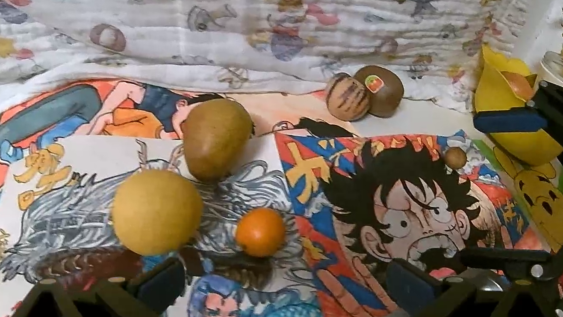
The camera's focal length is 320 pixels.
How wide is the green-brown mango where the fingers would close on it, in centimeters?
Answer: 5.4 centimeters
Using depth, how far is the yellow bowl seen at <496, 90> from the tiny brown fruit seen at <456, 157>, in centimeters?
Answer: 14.4 centimeters
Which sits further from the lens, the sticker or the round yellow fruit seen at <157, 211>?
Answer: the sticker
